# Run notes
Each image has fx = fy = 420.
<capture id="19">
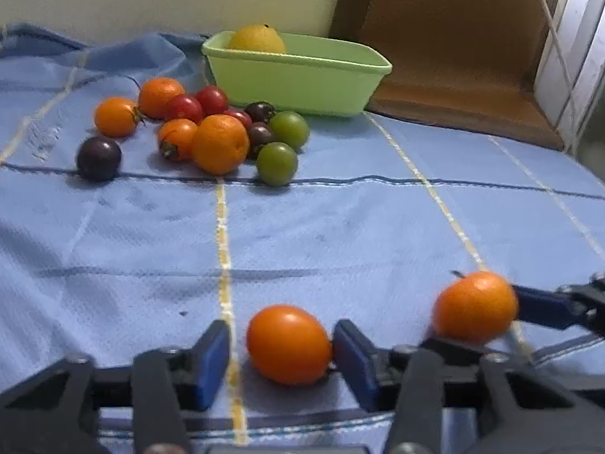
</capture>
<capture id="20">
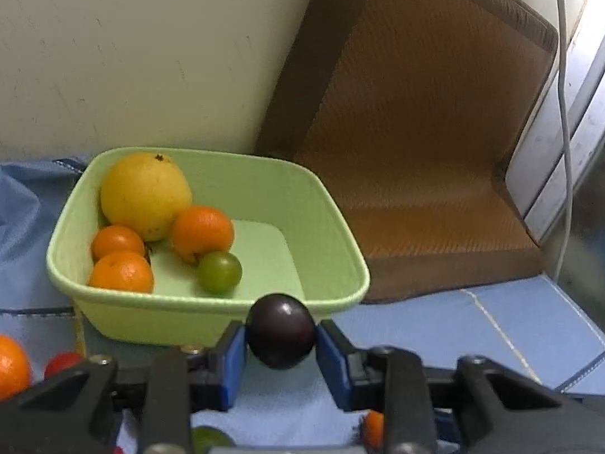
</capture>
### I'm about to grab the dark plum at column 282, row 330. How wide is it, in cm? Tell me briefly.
About 2.5 centimeters across.

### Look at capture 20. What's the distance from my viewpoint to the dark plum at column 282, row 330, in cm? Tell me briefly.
Looks like 14.0 centimeters.

